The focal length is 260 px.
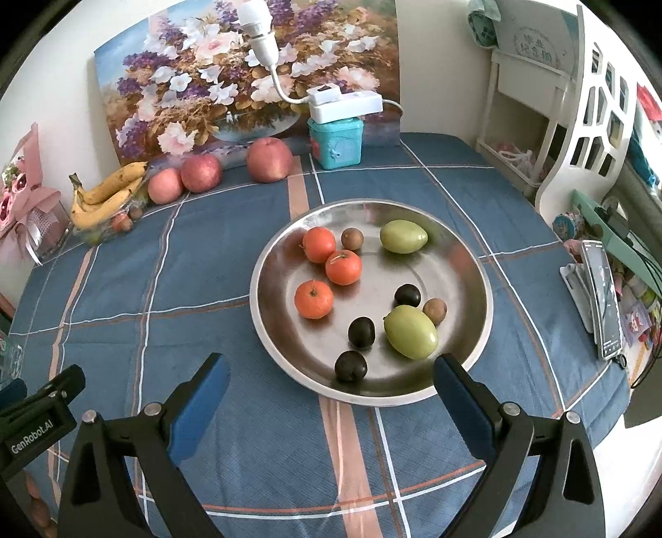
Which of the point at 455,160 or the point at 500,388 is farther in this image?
the point at 455,160

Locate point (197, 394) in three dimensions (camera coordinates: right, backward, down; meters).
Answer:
(-0.046, -0.074, 0.039)

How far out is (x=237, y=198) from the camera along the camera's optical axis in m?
0.355

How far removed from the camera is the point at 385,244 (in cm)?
26.8

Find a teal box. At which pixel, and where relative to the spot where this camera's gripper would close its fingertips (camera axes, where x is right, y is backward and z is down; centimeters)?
(336, 142), offset (0.9, -22.3, -25.8)

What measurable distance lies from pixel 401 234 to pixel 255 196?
225 millimetres

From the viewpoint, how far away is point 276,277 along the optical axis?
0.250 meters

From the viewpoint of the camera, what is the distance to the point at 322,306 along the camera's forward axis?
220 mm

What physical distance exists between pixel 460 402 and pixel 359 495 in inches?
5.39

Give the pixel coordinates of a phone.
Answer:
(602,298)

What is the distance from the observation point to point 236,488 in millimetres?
145

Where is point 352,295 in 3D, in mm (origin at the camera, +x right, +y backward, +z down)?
(22, -251, 11)

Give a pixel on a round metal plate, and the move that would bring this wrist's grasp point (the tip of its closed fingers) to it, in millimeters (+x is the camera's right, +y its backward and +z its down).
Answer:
(476,265), offset (148, -97, -55)

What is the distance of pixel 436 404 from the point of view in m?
0.183

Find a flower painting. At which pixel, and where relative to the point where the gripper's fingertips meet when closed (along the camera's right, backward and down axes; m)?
(248, 79), offset (-0.139, -0.182, -0.387)

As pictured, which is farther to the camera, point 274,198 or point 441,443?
point 274,198

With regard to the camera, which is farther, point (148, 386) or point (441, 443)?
point (148, 386)

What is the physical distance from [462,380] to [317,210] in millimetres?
240

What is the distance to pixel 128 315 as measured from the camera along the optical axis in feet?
0.800

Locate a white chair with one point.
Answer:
[596, 137]

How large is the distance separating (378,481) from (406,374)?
95mm

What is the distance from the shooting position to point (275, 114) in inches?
14.55
